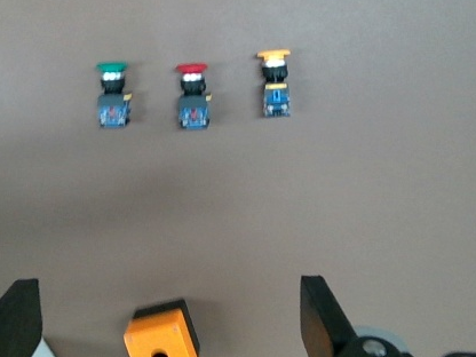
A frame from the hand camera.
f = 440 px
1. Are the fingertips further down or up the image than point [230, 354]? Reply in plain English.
In the image, the fingertips appear further up.
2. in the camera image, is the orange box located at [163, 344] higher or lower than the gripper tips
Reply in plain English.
The orange box located at [163, 344] is lower in the camera image.
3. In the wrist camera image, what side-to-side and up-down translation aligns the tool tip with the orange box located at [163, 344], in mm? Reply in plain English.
31mm to the left and 254mm down to line up with the orange box.
